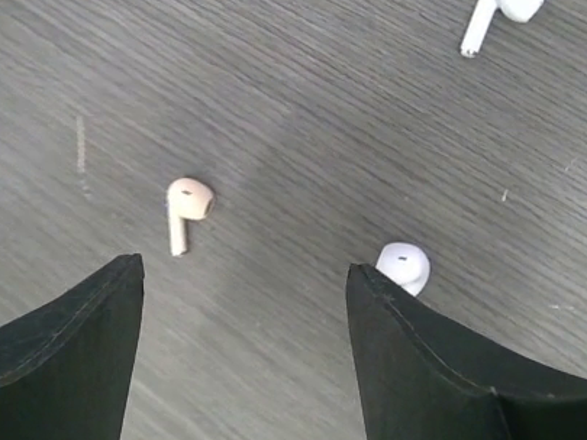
camera to the surface at (448, 265) distance pls
Use inches. -> Approx. 8.1 inches.
ok so the surface at (347, 193) and the surface at (12, 290), which one is further away from the camera in this shot -> The surface at (12, 290).
What depth would a depth sensor at the camera report for the surface at (147, 323)? Use inches. -> Approx. 9.2 inches.
How far into the scene is the surface at (16, 145), counting from the camera? Use inches. -> Approx. 9.6 inches.
